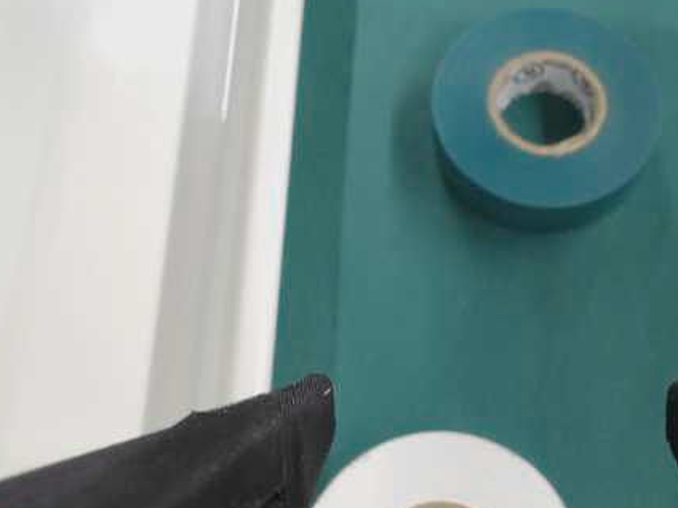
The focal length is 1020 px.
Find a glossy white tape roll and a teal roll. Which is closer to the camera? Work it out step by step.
Glossy white tape roll: pixel (422, 478), depth ≈ 27.5 cm
Teal roll: pixel (533, 186), depth ≈ 30.8 cm
Depths: 27.5 < 30.8
Closer: glossy white tape roll
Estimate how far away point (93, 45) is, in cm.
33.1
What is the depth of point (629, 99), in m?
0.320
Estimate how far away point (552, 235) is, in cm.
32.2
